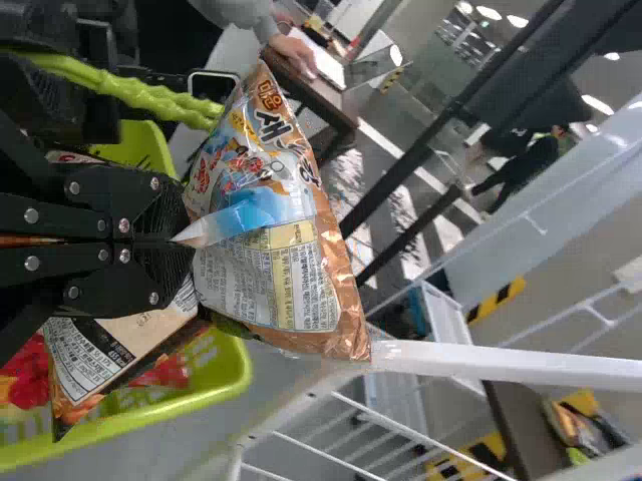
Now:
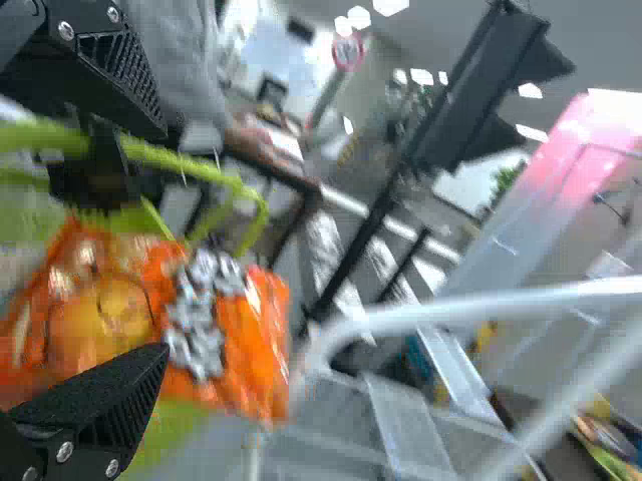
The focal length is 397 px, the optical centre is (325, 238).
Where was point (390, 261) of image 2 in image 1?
[409, 208]
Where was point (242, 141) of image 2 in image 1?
[283, 55]
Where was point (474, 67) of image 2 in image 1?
[563, 15]
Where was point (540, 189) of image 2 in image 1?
[591, 171]
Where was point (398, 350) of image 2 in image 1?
[399, 300]
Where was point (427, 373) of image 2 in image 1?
[422, 330]
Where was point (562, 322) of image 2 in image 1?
[576, 316]
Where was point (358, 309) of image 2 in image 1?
[367, 249]
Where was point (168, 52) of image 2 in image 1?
out of view
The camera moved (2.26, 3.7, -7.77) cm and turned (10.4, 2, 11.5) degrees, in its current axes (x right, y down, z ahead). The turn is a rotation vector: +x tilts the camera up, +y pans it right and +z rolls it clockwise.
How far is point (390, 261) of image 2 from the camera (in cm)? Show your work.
In image 1: (409, 208)
Lens distortion: small
Corrected for the turn = (409, 208) rotated by (-10.4, -2, -11.5) degrees = (394, 265)
Shift in x = 394 - 390 = 4 px, too small to triangulate
Depth ≈ 393.8 cm
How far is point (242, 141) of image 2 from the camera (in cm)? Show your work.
In image 1: (283, 55)
Lens distortion: small
Corrected for the turn = (283, 55) rotated by (-10.4, -2, -11.5) degrees = (245, 148)
Shift in y = 148 - 141 = 7 px, too small to triangulate
Depth ≈ 124.5 cm
